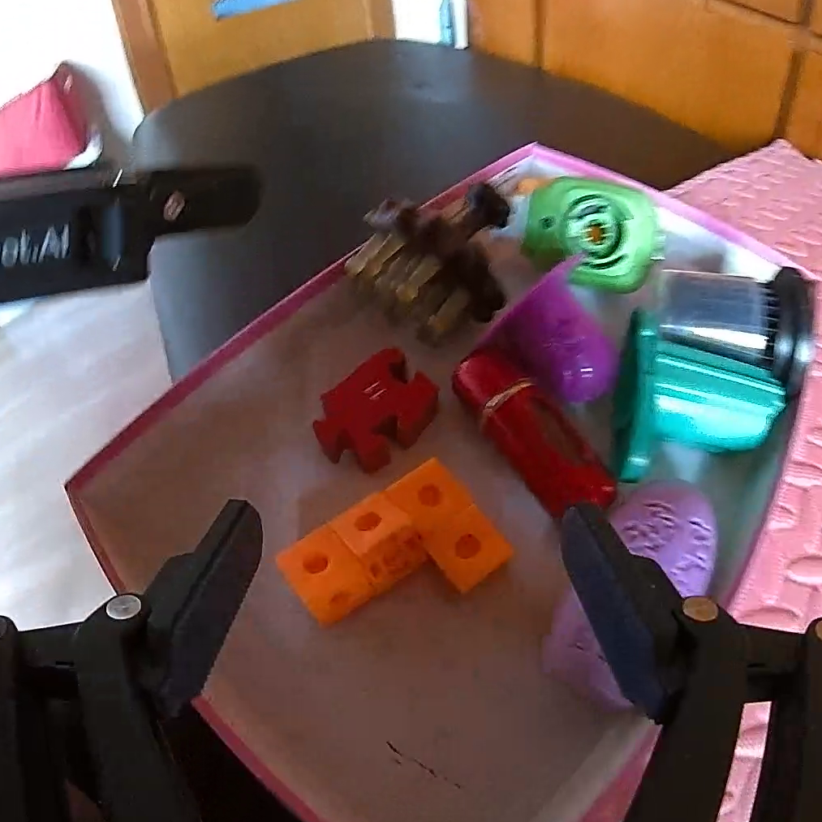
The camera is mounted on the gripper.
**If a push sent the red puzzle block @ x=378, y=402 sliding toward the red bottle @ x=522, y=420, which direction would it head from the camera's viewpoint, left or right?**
right

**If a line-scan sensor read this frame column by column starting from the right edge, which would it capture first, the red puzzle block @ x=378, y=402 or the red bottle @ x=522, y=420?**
the red bottle

